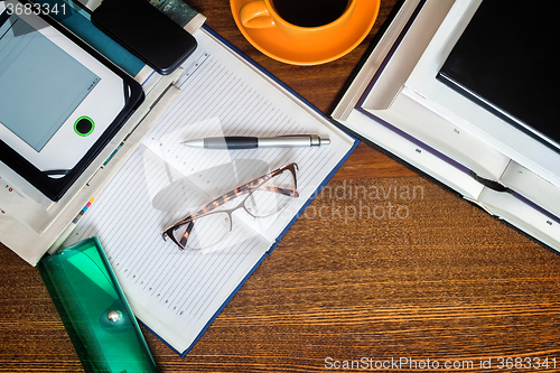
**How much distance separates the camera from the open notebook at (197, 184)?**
~45.9 cm

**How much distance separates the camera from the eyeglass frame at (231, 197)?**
~45.3 cm

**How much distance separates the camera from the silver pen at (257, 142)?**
~44.8 cm

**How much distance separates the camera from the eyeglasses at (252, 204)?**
~45.7 cm

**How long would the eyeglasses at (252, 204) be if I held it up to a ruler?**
~13.7 cm

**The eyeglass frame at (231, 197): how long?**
~14.4 cm

